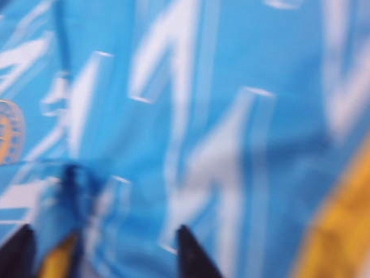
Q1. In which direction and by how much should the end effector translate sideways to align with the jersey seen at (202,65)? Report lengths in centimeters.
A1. right: 4.2

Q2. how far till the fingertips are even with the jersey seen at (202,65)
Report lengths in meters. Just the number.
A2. 0.135

